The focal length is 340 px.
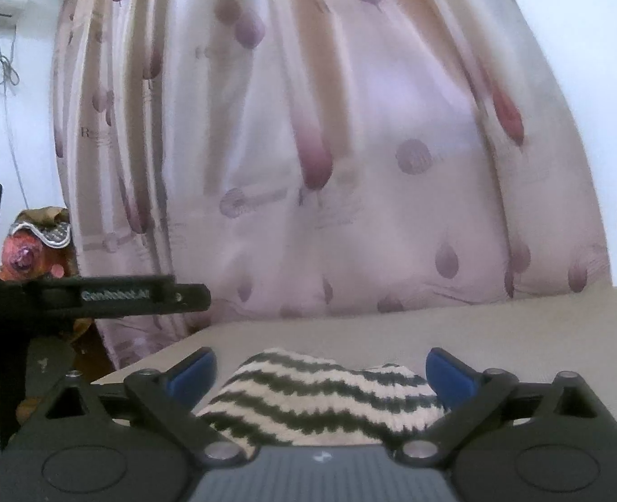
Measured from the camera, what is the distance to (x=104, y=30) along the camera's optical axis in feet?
3.342

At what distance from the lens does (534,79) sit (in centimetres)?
52.0

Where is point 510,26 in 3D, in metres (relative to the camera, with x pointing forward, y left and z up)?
(0.509, -0.420, 0.499)

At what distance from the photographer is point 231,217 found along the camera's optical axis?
84.0cm

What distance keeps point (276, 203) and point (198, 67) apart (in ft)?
1.449

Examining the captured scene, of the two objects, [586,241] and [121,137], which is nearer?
[586,241]

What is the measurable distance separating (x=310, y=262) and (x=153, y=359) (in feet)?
1.383

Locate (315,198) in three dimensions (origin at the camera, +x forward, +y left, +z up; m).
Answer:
(0.695, -0.013, 0.109)

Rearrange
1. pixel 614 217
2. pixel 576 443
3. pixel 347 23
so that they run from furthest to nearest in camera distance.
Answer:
pixel 347 23 > pixel 614 217 > pixel 576 443

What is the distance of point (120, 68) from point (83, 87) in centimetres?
27.2

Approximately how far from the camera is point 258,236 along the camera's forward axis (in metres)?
0.826

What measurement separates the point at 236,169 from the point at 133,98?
49.2cm

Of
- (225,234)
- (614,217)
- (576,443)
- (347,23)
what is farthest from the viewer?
(225,234)

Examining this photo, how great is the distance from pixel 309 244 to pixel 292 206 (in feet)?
0.333

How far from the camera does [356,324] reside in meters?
0.678

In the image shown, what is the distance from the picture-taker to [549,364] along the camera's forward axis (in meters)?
0.316

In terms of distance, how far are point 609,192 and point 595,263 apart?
0.534 feet

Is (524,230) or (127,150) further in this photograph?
(127,150)

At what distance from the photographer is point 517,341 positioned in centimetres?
40.6

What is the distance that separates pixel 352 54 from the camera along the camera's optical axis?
669mm

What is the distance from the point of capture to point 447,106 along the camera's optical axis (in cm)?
61.7

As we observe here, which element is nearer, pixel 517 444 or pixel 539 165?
pixel 517 444

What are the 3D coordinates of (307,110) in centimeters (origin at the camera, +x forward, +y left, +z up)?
(68.8, 0.5, 30.6)
